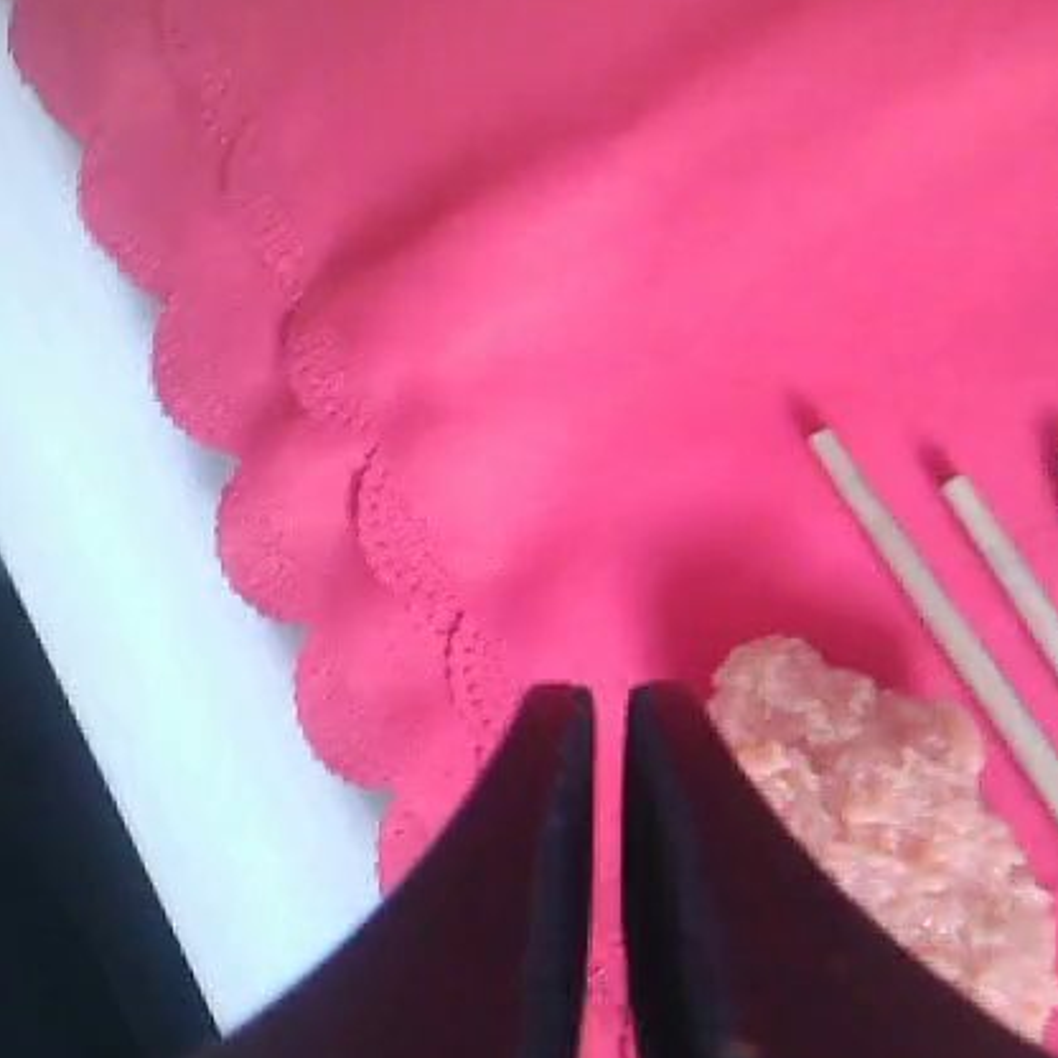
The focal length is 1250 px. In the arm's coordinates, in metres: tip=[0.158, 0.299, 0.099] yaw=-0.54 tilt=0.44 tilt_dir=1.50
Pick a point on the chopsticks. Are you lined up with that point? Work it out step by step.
Chopsticks: at (990, 675)
Going straight down, the gripper lands at: (714, 626)
Gap right in the picture: about 0.048 m
Gap up in the picture: about -0.006 m
Picture right, in the arm's axes = (cos(yaw), sin(yaw)) = (cos(-0.54), sin(-0.54)) = (0.858, -0.514)
Picture up, in the arm's axes = (-sin(yaw), cos(yaw)) = (0.514, 0.858)
Move = gap right * picture right + gap up * picture up = 0.048 * (0.858, -0.514) + (-0.006) * (0.514, 0.858) = (0.038, -0.030) m
Target = tip + move = (0.158, 0.299) + (0.038, -0.030) = (0.196, 0.269) m
Distance to move = sqrt(0.038^2 + (-0.030)^2) = 0.048 m
Lined up (within 0.02 m)? 0.048 >= 0.02, so no
